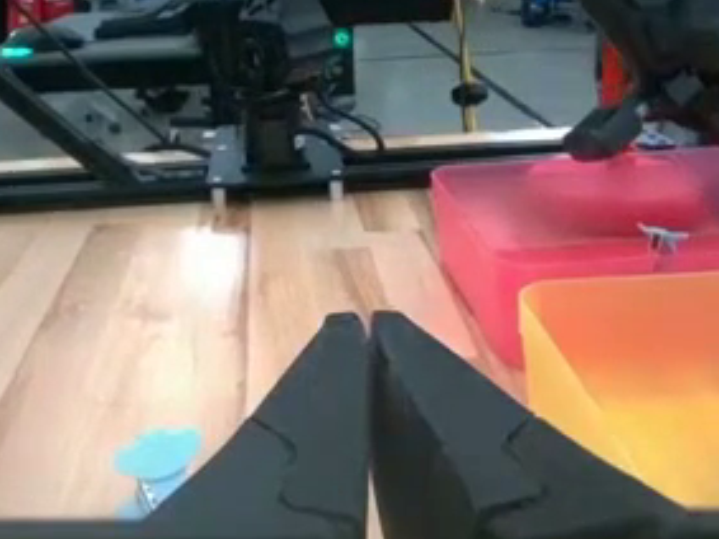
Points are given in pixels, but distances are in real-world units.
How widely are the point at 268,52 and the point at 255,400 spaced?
362 mm

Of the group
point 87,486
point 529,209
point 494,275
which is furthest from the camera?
point 529,209

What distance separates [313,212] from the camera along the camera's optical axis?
2.343ft

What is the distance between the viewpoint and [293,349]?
1.636 ft

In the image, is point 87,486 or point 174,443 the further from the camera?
point 87,486

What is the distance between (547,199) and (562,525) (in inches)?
24.45

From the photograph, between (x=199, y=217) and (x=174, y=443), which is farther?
(x=199, y=217)

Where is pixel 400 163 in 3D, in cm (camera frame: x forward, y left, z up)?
(80.6, -3.8, 10.4)

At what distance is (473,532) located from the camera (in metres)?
0.066

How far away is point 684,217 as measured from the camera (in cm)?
65.0

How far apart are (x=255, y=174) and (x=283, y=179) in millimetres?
28

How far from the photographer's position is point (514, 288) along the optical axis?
0.463m

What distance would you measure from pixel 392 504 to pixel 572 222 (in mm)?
589

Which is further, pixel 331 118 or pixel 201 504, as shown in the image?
pixel 331 118

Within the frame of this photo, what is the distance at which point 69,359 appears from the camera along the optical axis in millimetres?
491

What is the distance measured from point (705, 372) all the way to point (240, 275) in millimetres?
311

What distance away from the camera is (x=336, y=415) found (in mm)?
76

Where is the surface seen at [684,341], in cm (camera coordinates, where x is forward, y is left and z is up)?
(44.3, -16.7, -3.6)

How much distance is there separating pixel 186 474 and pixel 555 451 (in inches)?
11.62

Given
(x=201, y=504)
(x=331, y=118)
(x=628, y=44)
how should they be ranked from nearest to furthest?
(x=201, y=504) < (x=628, y=44) < (x=331, y=118)

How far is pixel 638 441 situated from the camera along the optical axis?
16.31 inches

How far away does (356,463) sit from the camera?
0.068 m

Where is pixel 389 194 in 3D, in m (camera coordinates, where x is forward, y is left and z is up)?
(0.750, -0.026, 0.069)
